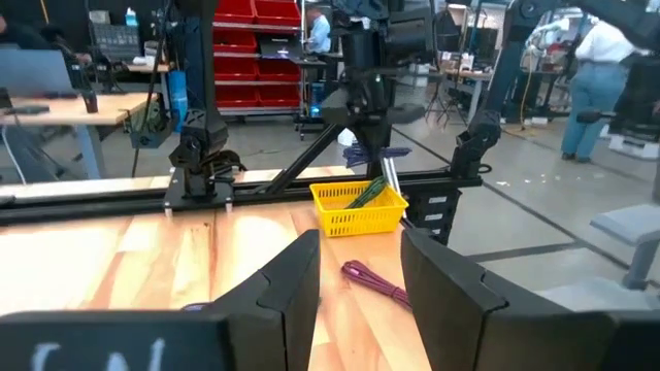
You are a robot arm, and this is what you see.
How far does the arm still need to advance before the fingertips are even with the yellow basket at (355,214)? 0.413 meters.
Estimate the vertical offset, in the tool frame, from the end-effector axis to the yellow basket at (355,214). Down by 0.176 meters.
